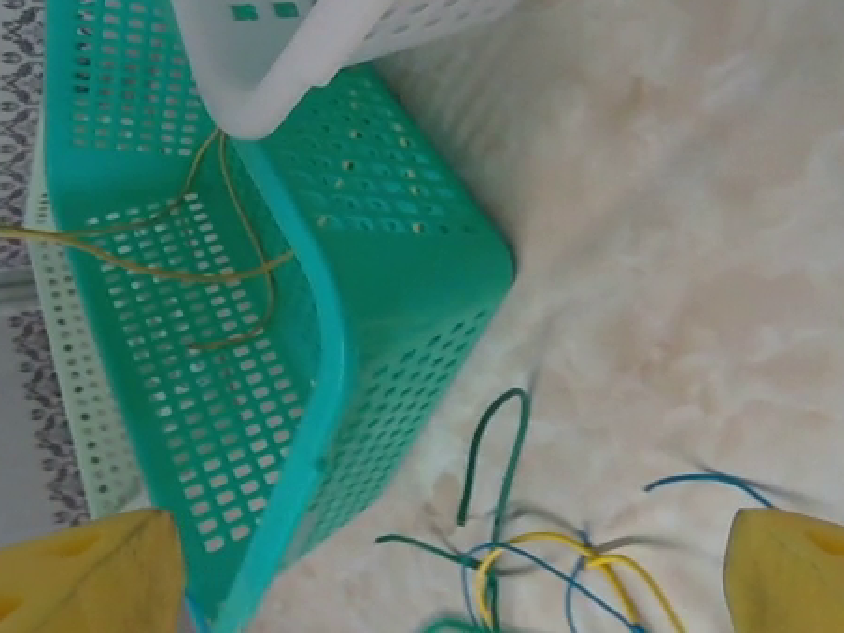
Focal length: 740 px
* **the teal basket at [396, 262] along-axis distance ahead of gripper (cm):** 14.7
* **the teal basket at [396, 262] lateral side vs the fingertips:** left
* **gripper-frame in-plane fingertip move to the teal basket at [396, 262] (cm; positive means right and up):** -1.7, -3.0
